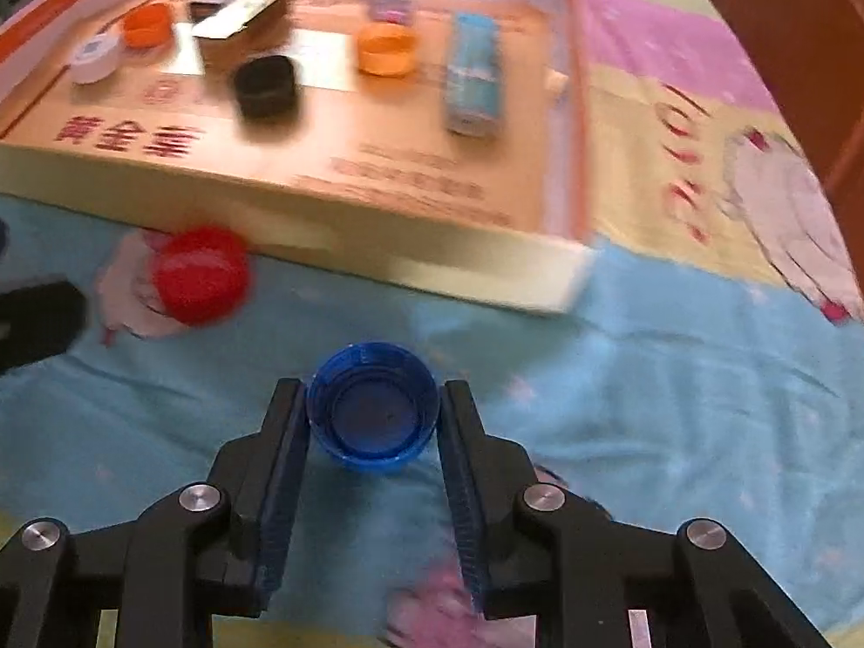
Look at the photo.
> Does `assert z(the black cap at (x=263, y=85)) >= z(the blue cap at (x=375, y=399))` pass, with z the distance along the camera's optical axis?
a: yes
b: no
a
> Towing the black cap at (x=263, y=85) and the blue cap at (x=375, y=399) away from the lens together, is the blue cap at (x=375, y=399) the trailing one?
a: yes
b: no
a
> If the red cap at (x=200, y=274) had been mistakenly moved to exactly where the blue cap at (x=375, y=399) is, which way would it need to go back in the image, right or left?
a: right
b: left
b
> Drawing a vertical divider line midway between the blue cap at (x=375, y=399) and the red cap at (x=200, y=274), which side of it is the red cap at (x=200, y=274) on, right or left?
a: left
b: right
a
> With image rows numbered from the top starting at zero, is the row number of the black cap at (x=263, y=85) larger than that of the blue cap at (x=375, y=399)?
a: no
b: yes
a
